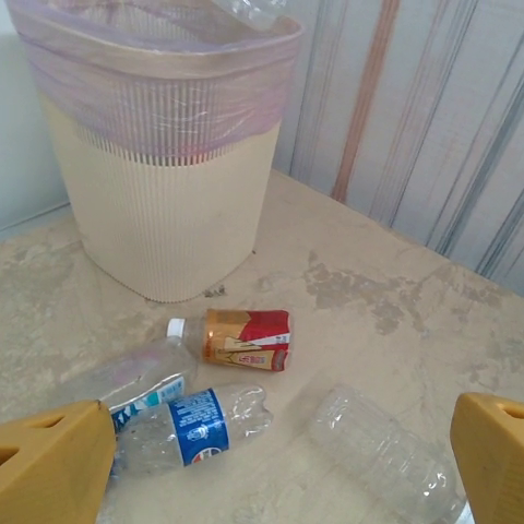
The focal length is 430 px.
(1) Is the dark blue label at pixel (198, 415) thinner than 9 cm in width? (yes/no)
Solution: Yes
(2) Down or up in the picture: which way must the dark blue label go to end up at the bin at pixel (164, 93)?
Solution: Up
